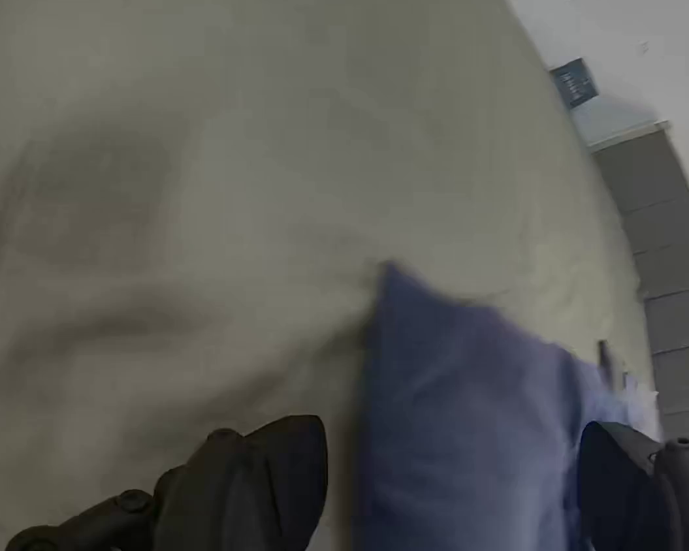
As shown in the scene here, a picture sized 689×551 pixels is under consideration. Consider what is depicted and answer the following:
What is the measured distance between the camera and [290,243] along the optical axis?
130 mm

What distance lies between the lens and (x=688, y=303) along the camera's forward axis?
2.174ft

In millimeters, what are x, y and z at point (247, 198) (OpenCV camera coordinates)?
(-33, -25, 120)

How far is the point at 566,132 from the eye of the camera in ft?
2.315

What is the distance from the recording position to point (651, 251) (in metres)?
0.786

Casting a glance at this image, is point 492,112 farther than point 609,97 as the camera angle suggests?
No

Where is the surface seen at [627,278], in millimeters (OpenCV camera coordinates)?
(683, 11, 720)

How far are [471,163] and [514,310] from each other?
0.373 feet

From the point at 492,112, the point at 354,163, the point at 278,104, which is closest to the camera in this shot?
the point at 278,104

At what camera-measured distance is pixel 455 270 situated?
0.201 metres

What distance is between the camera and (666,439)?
0.595 metres

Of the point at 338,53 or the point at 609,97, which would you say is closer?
the point at 338,53

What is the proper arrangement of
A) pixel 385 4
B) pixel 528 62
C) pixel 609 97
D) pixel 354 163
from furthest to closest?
pixel 609 97
pixel 528 62
pixel 385 4
pixel 354 163

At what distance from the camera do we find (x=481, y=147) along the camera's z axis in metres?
0.274

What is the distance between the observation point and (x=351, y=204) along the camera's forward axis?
0.508 feet

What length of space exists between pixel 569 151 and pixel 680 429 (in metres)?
0.733

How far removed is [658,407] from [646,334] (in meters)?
0.198

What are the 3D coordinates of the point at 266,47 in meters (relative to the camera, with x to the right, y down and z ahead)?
(-0.038, -0.091, 0.135)

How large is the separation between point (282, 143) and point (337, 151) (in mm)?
30

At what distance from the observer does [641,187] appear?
875 millimetres

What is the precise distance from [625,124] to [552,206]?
3.517 ft

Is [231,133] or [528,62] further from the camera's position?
[528,62]

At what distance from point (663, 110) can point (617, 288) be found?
2.903ft
